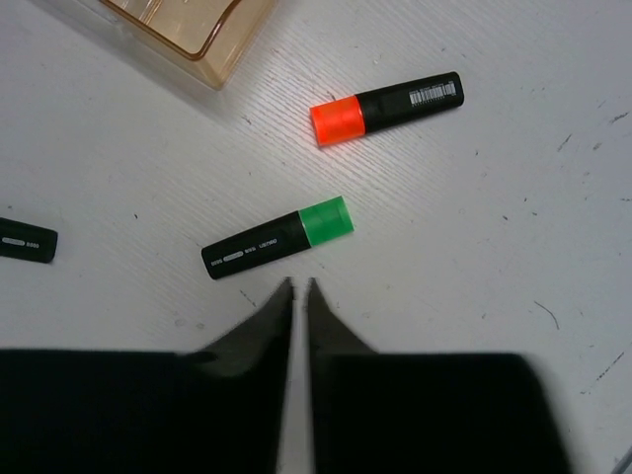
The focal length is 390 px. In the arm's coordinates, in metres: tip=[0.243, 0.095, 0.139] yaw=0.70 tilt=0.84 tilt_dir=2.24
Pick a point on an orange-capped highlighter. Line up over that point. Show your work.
Orange-capped highlighter: at (356, 116)
Going straight down, the gripper lands at: (301, 257)
Offset right in the image: about 0.036 m
Offset up in the image: about 0.096 m
Image right, in the arm's axes = (cos(yaw), sin(yaw)) = (cos(0.70), sin(0.70)) = (0.765, 0.644)
Image up, in the arm's axes = (-sin(yaw), cos(yaw)) = (-0.644, 0.765)
Move = offset right * image right + offset up * image up = 0.036 * (0.765, 0.644) + 0.096 * (-0.644, 0.765) = (-0.034, 0.097) m
New position = tip + move = (0.243, 0.095) + (-0.034, 0.097) = (0.209, 0.192) m
Distance to move = sqrt((-0.034)^2 + 0.097^2) = 0.103 m
Lined up already (within 0.02 m)? 0.103 >= 0.02, so no
